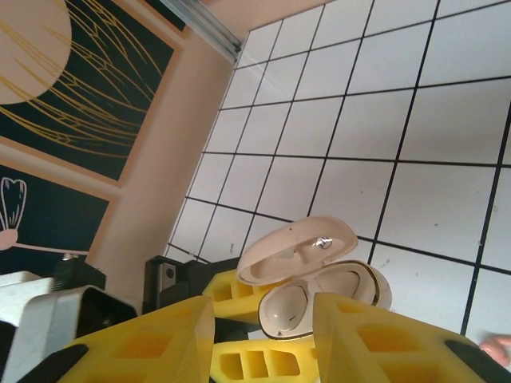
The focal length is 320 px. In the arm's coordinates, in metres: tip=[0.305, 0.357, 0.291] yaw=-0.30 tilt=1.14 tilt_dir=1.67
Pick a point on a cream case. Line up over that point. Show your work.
Cream case: at (300, 253)
Where the gripper would land: (465, 352)
Error right in the picture ≈ -0.003 m
Error up in the picture ≈ 0.026 m
Picture right, in the arm's axes = (cos(yaw), sin(yaw)) = (cos(-0.30), sin(-0.30)) = (0.955, -0.296)
Picture up, in the arm's axes = (-sin(yaw), cos(yaw)) = (0.296, 0.955)
Move = error right · picture right + error up · picture up = -0.003 · (0.955, -0.296) + 0.026 · (0.296, 0.955) = (0.005, 0.026) m
Target = tip + move = (0.305, 0.357) + (0.005, 0.026) = (0.310, 0.383) m
Distance to move = √(0.005² + 0.026²) = 0.026 m
Lined up before the move (within 0.02 m)? 0.026 ≥ 0.02, so no
